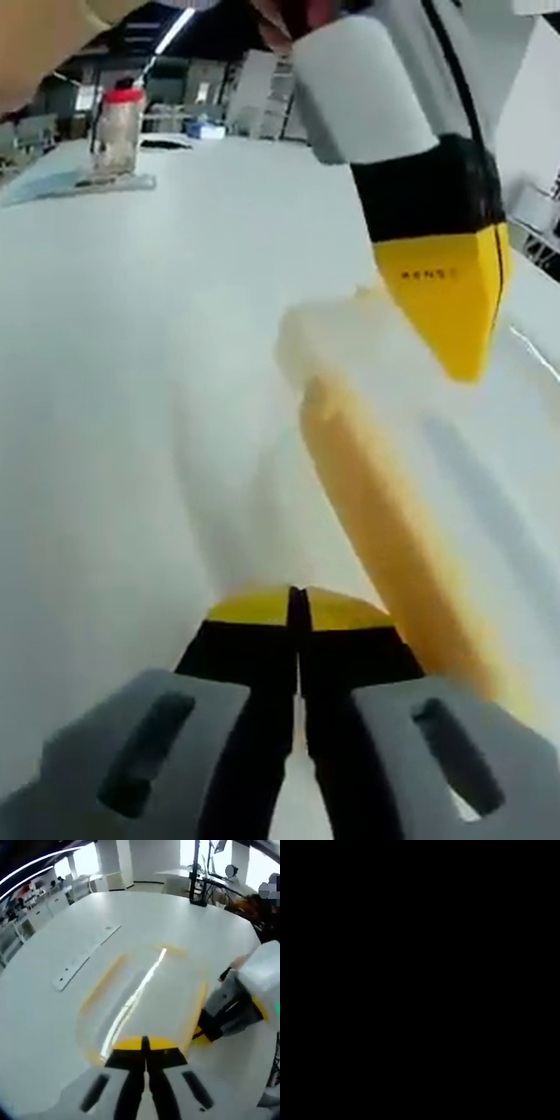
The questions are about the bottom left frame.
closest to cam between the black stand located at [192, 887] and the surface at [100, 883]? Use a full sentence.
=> Looking at the black stand located at [192, 887] and the surface at [100, 883], the camera sits closer to the black stand located at [192, 887].
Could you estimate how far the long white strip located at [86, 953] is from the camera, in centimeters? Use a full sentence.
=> From the viewpoint of this photo, the long white strip located at [86, 953] is 33.2 cm away.
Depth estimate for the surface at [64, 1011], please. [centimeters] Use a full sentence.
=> From the viewpoint of this photo, the surface at [64, 1011] is 23.3 cm away.
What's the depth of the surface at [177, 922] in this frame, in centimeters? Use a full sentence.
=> From the lens, the surface at [177, 922] is about 39.8 cm away.
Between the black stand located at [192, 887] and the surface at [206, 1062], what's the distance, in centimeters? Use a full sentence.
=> The direct distance between the black stand located at [192, 887] and the surface at [206, 1062] works out to 104.1 cm.
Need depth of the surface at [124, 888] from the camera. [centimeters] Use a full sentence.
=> From the lens, the surface at [124, 888] is about 333.8 cm away.
